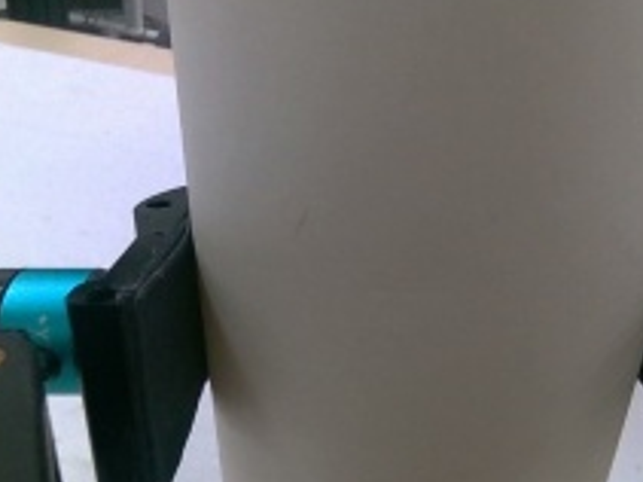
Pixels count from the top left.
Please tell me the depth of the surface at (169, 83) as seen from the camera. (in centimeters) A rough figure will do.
47 cm.
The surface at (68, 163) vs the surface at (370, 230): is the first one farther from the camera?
Yes.
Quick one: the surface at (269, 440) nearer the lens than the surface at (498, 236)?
No.
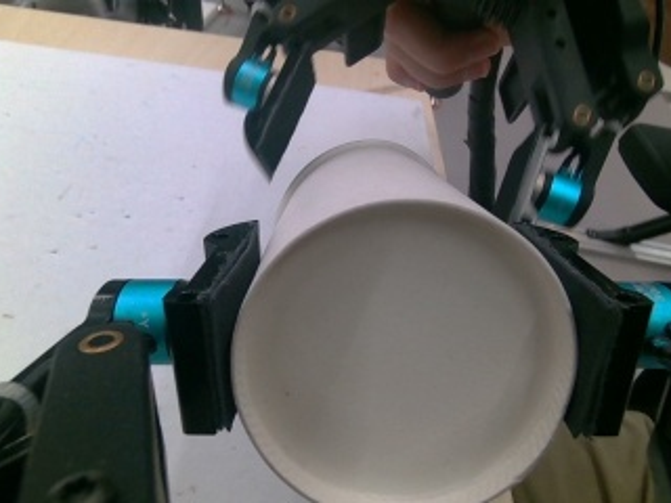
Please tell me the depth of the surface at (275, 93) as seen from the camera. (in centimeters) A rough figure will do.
15 cm.
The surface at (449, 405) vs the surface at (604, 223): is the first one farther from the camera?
No.
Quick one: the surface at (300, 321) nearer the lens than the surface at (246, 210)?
Yes.
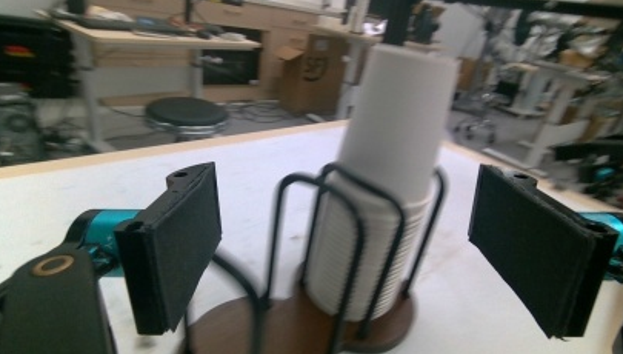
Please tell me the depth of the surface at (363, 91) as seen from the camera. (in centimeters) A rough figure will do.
20 cm.
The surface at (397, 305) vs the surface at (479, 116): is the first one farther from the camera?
No.
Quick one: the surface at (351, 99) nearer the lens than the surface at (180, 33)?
No.
